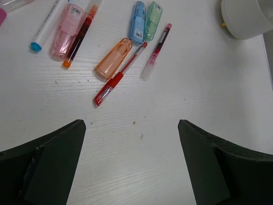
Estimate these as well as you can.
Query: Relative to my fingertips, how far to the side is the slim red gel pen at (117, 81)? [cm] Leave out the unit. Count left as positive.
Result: +2.5
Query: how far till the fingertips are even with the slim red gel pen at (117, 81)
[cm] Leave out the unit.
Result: 11.1
